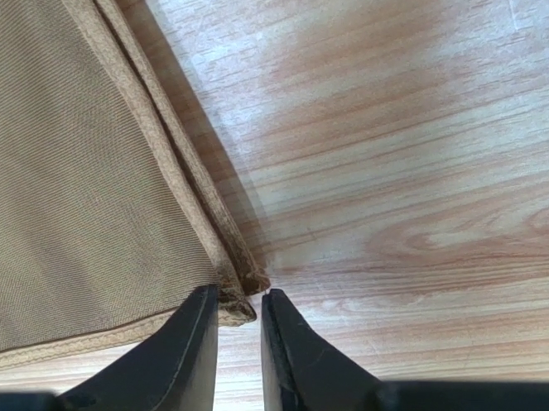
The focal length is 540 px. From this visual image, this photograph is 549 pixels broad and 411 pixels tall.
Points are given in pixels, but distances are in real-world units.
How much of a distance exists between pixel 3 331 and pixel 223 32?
0.143m

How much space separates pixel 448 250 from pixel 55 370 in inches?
6.05

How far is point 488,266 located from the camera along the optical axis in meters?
0.140

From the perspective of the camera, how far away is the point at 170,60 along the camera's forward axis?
12.5 cm

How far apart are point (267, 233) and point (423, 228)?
41mm

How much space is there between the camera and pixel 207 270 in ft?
0.504

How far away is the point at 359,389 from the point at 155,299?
0.100 metres

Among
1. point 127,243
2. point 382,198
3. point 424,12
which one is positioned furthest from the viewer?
point 127,243

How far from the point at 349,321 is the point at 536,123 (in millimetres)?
73

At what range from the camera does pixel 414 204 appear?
0.134 m

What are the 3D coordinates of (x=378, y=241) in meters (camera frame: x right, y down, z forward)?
(0.027, 0.010, 0.142)

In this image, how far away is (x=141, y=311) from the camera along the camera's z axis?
0.168 m

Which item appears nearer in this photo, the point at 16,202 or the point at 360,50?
the point at 360,50

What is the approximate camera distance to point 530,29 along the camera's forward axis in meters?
0.109

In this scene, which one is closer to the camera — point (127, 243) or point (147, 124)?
point (147, 124)

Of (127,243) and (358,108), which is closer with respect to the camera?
(358,108)

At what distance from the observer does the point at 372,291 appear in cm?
15.1

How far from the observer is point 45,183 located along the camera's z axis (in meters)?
0.150

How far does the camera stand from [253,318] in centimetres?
15.8

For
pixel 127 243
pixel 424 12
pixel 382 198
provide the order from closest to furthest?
pixel 424 12 → pixel 382 198 → pixel 127 243

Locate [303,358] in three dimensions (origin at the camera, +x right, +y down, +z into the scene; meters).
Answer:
(0.005, 0.027, 0.092)

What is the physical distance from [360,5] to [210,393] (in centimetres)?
9.1

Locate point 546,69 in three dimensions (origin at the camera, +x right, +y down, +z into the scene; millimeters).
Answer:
(55, -27, 113)
